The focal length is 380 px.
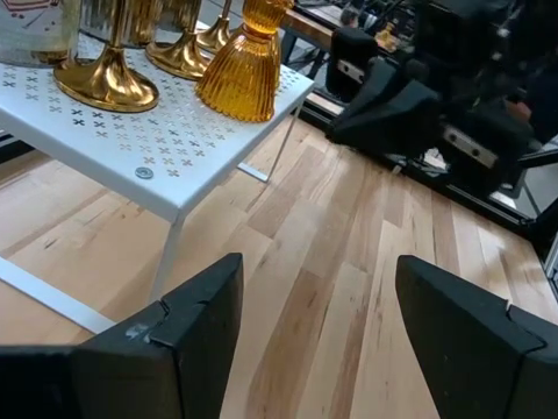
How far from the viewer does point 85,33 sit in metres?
0.32

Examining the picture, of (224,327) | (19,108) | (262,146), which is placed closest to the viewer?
(224,327)

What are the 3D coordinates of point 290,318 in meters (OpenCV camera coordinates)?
(0.011, 0.109, 0.378)

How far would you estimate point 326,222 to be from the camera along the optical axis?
529 millimetres

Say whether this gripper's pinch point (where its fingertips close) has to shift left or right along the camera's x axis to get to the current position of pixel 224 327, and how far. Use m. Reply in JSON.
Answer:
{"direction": "left", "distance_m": 0.025}

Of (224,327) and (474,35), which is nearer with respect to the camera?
(224,327)

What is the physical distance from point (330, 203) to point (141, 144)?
1.247 feet

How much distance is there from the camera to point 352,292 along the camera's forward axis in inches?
17.39

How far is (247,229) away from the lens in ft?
1.49

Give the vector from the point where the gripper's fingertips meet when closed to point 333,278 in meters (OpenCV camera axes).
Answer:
(0.052, 0.062, 0.337)

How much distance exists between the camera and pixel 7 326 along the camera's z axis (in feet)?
0.90

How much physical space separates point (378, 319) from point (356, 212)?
0.20m

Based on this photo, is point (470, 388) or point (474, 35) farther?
point (474, 35)

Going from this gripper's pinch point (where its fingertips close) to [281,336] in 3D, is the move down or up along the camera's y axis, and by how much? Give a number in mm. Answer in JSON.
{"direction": "down", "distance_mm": 101}

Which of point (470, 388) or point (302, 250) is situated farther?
point (302, 250)

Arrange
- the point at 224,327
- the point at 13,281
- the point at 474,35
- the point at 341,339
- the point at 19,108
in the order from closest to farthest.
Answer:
the point at 224,327, the point at 19,108, the point at 474,35, the point at 13,281, the point at 341,339

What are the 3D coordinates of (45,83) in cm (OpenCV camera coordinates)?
(-15.0, -8.1, 24.4)

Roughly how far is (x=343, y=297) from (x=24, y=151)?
38.6 centimetres

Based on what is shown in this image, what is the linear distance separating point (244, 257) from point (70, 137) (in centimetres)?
24.0

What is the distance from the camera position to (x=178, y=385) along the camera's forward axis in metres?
0.06

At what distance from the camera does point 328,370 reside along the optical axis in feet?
1.14

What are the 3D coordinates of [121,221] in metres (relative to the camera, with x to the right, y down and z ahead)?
(-0.163, 0.013, 0.391)

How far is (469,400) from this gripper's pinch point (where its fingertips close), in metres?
0.05

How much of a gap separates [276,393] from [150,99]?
0.827 ft

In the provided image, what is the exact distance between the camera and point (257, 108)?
0.31m

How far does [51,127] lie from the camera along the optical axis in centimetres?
21.3

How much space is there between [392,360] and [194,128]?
0.30 m
